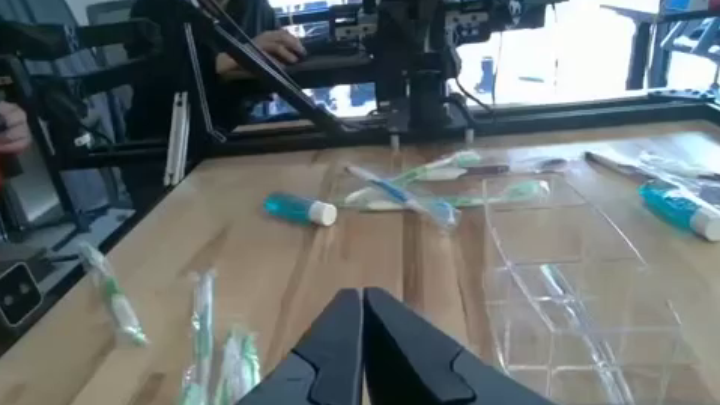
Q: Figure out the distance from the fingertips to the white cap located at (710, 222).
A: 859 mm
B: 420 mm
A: B
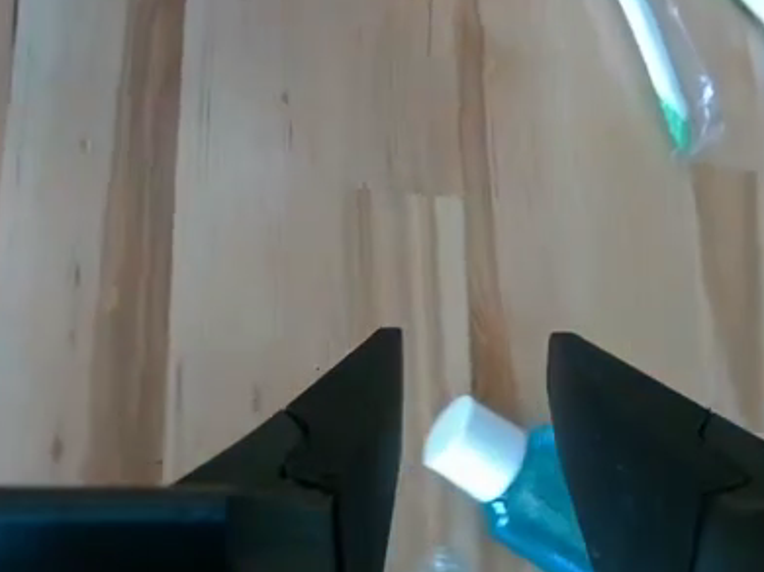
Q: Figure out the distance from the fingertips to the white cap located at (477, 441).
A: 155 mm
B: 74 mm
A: B
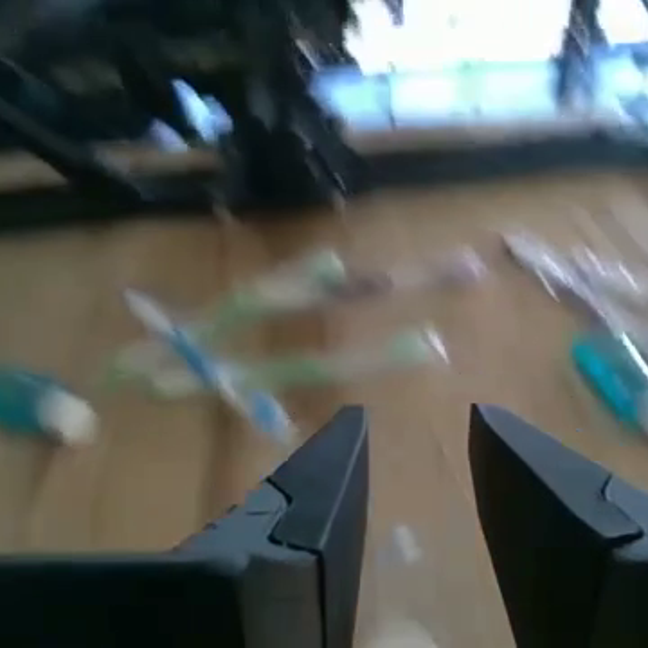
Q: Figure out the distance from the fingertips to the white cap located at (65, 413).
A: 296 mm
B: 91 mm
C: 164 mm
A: A
